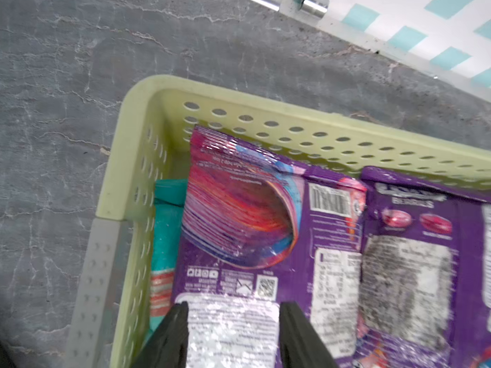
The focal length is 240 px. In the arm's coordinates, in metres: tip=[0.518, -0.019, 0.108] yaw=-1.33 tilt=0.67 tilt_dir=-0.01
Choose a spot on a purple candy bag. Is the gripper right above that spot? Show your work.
Purple candy bag: at (251, 263)
Spot straight below the gripper: (217, 296)
Error right in the image ≈ 0.019 m
Error up in the image ≈ 0.015 m
Image right, in the arm's axes = (cos(yaw), sin(yaw)) = (cos(-1.33), sin(-1.33)) = (0.238, -0.971)
Image up, in the arm's axes = (-sin(yaw), cos(yaw)) = (0.971, 0.238)
Move = error right * image right + error up * image up = 0.019 * (0.238, -0.971) + 0.015 * (0.971, 0.238) = (0.019, -0.015) m
Goal = tip + move = (0.518, -0.019) + (0.019, -0.015) = (0.537, -0.034) m
Length of the move = sqrt(0.019^2 + (-0.015)^2) = 0.024 m
Lined up (within 0.02 m)? 0.024 >= 0.02, so no
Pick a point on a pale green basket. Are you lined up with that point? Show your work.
Pale green basket: at (167, 104)
Spot straight below the gripper: (217, 296)
Error right in the image ≈ -0.029 m
Error up in the image ≈ 0.093 m
Image right, in the arm's axes = (cos(yaw), sin(yaw)) = (cos(-1.33), sin(-1.33)) = (0.238, -0.971)
Image up, in the arm's axes = (-sin(yaw), cos(yaw)) = (0.971, 0.238)
Move = error right * image right + error up * image up = -0.029 * (0.238, -0.971) + 0.093 * (0.971, 0.238) = (0.083, 0.050) m
Goal = tip + move = (0.518, -0.019) + (0.083, 0.050) = (0.601, 0.031) m
Length of the move = sqrt(0.083^2 + 0.050^2) = 0.097 m
Lined up (within 0.02 m)? 0.097 >= 0.02, so no
